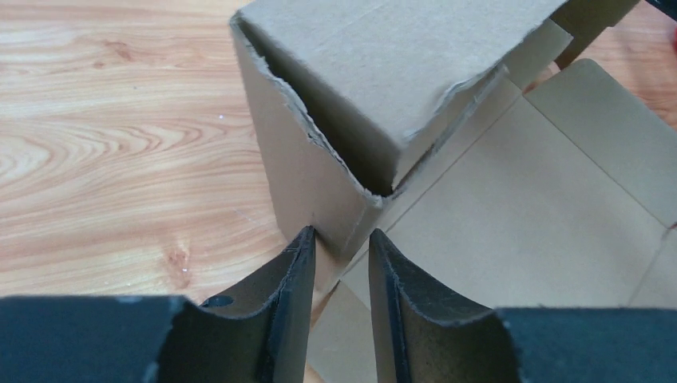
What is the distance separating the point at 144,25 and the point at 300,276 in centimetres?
29.1

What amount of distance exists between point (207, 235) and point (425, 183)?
0.565 feet

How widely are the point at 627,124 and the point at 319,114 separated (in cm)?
39.1

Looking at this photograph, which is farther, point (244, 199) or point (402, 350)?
point (244, 199)

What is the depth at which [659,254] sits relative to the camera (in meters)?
0.304

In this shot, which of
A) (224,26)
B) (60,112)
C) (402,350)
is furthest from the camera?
(224,26)

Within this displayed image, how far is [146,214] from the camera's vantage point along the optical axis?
0.238m

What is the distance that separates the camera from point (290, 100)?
9.2 centimetres

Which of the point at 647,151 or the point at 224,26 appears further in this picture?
the point at 647,151

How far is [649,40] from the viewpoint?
391 millimetres

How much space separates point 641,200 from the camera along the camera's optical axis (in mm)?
319

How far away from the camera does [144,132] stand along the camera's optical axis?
0.256m

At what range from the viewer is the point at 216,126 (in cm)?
26.7

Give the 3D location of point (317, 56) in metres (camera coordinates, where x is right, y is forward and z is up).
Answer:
(-0.007, 0.083, 0.034)

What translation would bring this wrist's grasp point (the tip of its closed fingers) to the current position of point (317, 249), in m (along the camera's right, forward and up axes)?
(-0.012, 0.019, -0.009)

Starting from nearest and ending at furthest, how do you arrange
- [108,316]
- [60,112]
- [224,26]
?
[108,316], [60,112], [224,26]

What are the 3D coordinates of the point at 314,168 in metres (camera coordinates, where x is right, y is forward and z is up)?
(-0.009, 0.106, 0.008)

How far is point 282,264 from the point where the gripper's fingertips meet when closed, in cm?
5.1

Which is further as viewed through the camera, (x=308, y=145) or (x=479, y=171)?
(x=479, y=171)

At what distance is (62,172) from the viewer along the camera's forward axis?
237 millimetres

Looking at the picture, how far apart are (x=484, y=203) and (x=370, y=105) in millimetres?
240

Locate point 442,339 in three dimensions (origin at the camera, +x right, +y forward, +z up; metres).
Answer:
(0.013, 0.046, -0.019)

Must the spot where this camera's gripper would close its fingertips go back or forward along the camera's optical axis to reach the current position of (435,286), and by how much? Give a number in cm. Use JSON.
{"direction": "back", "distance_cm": 6.2}

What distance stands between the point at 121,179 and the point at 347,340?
7.67 inches

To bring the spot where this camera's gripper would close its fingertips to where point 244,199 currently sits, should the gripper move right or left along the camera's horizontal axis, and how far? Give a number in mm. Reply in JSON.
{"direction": "left", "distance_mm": 72}

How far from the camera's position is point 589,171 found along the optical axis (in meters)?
0.319

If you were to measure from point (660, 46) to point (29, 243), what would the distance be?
624 mm
